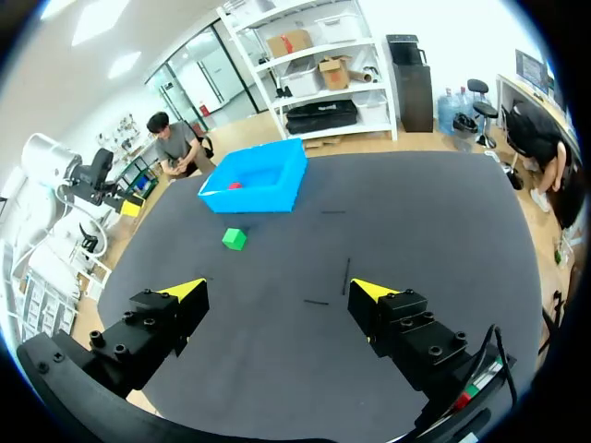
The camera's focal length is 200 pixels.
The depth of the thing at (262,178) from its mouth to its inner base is 3 inches.
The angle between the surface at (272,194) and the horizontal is 87 degrees.
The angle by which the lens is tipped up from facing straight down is 43 degrees.
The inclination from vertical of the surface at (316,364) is 90 degrees.
